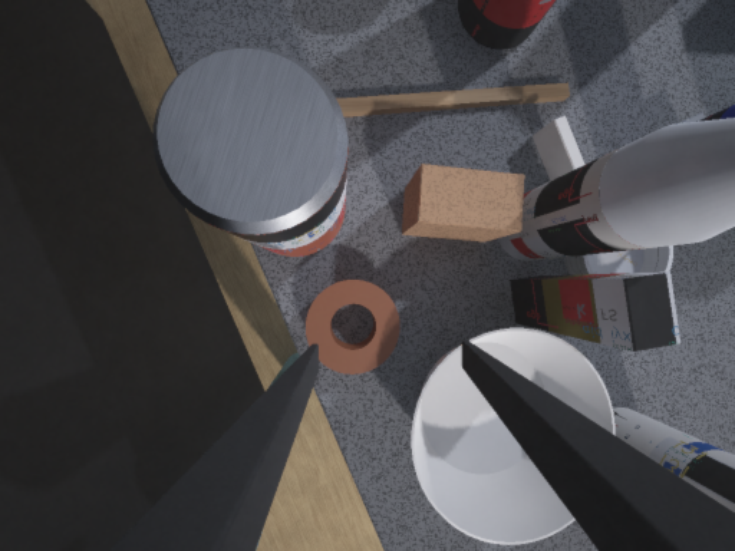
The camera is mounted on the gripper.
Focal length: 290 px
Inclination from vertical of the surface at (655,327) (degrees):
90°
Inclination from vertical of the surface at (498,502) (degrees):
21°
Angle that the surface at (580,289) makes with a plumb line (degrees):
0°
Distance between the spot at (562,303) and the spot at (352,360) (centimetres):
13.9 cm
